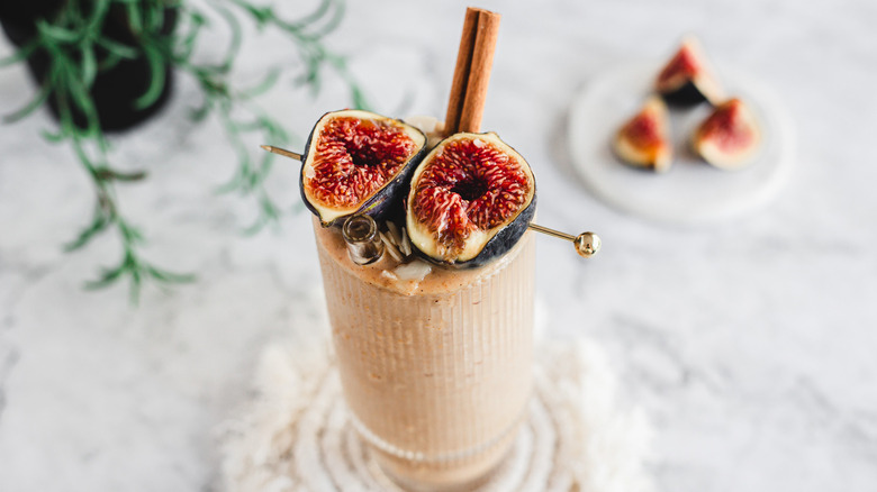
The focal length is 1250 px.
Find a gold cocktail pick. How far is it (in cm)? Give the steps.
Location: (580, 239)
Opposite edges: (260, 145), (597, 246)
Span in pixels = √((597 - 260)² + (246 - 145)²) = 352 px
Actual span ≈ 10.9 cm
Distance = focal length × actual span / span in pixels = 1250 × 10.9 / 352 = 38.7 cm
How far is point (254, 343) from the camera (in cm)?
57.5
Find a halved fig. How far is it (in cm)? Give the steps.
Location: (470, 200)
Opposite edges: (427, 258), (508, 146)
Span in pixels = √((508 - 427)² + (258 - 146)²) = 138 px
Actual span ≈ 4.4 cm
Distance = focal length × actual span / span in pixels = 1250 × 4.4 / 138 = 39.9 cm
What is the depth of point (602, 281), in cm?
59.6
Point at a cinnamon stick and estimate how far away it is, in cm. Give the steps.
Location: (472, 71)
Opposite edges: (460, 130), (484, 10)
Span in pixels = √((484 - 460)² + (130 - 10)²) = 122 px
Actual span ≈ 4.0 cm
Distance = focal length × actual span / span in pixels = 1250 × 4.0 / 122 = 41.0 cm
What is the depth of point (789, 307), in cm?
58.6
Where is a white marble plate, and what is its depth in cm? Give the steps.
Location: (686, 171)
Opposite edges: (569, 133), (787, 169)
Span in pixels = √((787 - 569)² + (169 - 133)²) = 221 px
Actual span ≈ 11.3 cm
Distance = focal length × actual span / span in pixels = 1250 × 11.3 / 221 = 63.9 cm
